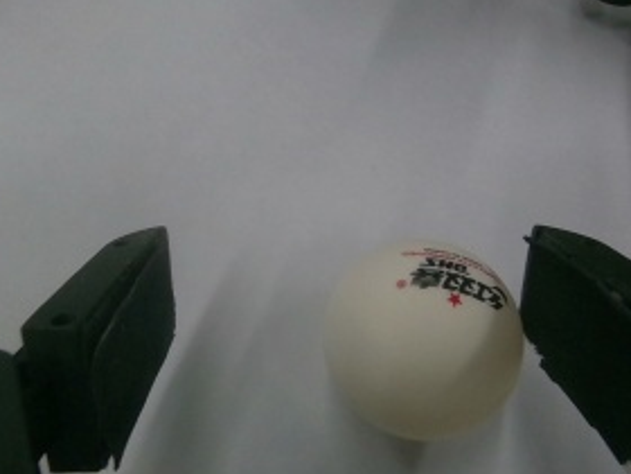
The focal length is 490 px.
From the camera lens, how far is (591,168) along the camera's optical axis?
0.565ft

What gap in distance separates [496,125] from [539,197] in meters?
0.033

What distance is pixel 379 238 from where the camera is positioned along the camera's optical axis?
14.4cm

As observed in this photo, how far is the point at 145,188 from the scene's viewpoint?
14.4cm

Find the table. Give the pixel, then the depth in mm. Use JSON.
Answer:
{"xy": [118, 104], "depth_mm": 161}

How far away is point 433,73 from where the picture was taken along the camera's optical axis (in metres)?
0.190

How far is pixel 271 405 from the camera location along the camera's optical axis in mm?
114

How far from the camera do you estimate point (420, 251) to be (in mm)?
96

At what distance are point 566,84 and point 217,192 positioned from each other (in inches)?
5.78

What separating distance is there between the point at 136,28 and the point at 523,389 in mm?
180

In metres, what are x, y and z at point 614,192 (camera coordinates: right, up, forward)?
(0.100, 0.015, 0.167)

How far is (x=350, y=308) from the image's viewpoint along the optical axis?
0.317ft

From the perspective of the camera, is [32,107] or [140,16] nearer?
[32,107]

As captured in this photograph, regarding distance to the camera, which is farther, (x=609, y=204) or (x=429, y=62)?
(x=429, y=62)

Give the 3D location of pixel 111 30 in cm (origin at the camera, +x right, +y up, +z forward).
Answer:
(-7.8, 7.9, 18.3)

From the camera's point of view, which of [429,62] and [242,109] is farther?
[429,62]

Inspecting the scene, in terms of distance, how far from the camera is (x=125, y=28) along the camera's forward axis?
0.604ft

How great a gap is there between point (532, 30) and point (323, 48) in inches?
3.82
